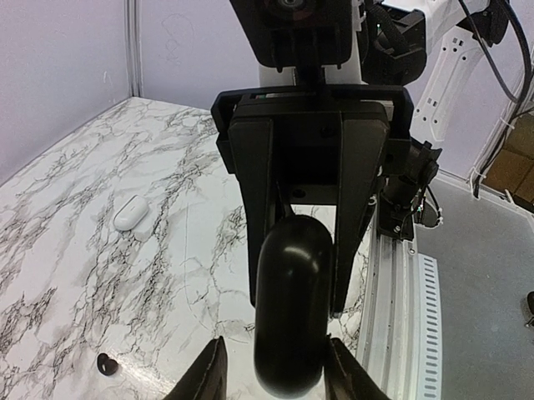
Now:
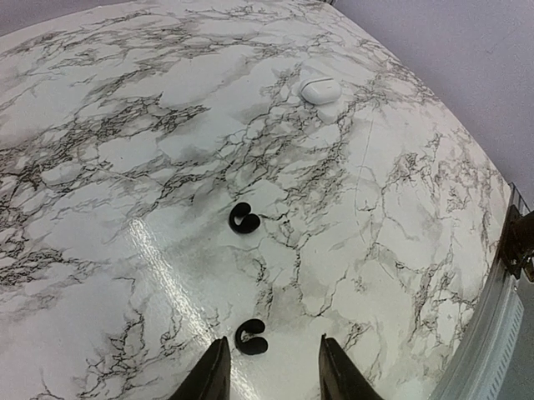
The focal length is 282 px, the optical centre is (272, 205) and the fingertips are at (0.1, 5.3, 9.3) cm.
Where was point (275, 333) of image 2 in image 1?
out of view
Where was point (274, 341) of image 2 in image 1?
out of view
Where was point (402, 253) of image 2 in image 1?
[249, 315]
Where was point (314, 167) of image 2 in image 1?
[144, 291]
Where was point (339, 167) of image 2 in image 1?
[164, 276]
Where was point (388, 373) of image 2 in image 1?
out of view
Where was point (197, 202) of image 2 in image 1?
[76, 368]
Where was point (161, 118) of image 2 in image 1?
[31, 315]
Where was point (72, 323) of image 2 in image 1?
out of view
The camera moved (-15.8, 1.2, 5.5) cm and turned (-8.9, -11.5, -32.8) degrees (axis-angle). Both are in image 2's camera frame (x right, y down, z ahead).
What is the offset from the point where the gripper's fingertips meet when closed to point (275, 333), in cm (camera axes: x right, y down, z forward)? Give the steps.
Match in image 1: out of view, so can't triangulate
Depth ≈ 20.0 cm
Right of the camera ≈ 0.3 cm
Down from the camera ≈ 9.7 cm
From the fingertips = (right, down, depth) − fingertips = (0.3, 9.7, 20.0) − (0.1, 5.3, 9.3) = (0.2, 4.4, 10.7) cm
If I closed now, would that point be between the fingertips? no
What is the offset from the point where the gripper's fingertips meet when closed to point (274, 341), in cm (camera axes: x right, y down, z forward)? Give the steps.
Match in image 1: out of view, so can't triangulate
Depth ≈ 19.6 cm
Right of the camera ≈ 0.2 cm
Down from the camera ≈ 10.2 cm
From the fingertips = (right, down, depth) − fingertips = (0.2, 10.2, 19.6) − (0.1, 5.3, 9.3) = (0.1, 4.9, 10.3) cm
If I closed now, would that point be between the fingertips? no
